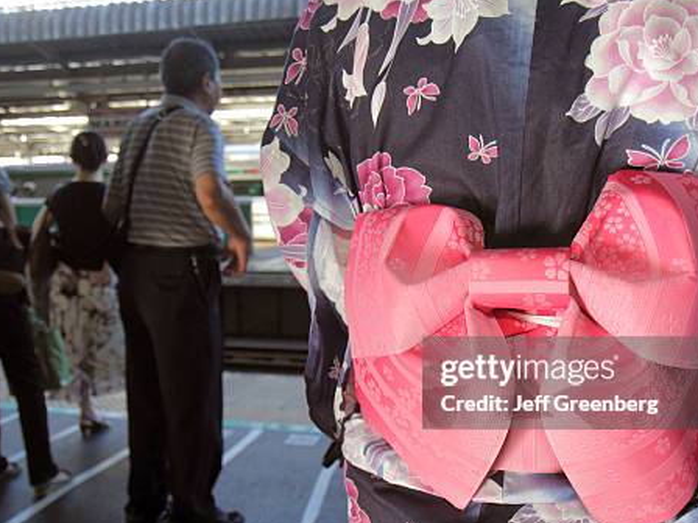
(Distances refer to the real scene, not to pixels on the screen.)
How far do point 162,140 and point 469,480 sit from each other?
1698 millimetres

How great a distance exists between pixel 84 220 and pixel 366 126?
1847 mm

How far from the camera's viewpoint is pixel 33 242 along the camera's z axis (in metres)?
2.82

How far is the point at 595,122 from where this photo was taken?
71 centimetres

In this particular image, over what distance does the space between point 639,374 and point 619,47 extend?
341mm

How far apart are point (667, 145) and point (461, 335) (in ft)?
0.95

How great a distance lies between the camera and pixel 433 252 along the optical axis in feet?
2.35

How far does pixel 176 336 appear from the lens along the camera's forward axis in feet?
6.93

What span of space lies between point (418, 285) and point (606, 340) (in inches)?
7.8

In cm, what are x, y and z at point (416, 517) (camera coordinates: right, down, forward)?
(8, 30, 77)

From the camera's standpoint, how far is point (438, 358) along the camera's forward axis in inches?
28.5

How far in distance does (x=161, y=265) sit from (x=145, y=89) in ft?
15.0

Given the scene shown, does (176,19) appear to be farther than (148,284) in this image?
Yes

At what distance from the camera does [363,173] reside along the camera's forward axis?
0.83 metres

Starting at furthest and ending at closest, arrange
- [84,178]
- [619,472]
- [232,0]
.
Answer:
[232,0] → [84,178] → [619,472]

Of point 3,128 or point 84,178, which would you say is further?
point 3,128

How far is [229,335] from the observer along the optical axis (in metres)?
6.47

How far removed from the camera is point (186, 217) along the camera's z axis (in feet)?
7.04

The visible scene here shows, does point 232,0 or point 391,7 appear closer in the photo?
point 391,7

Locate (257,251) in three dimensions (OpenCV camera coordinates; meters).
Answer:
(-1.02, -0.11, 7.31)

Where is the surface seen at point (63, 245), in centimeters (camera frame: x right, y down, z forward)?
(-104, -6, 238)

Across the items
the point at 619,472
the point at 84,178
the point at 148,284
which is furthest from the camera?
the point at 84,178

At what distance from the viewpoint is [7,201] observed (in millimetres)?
2840
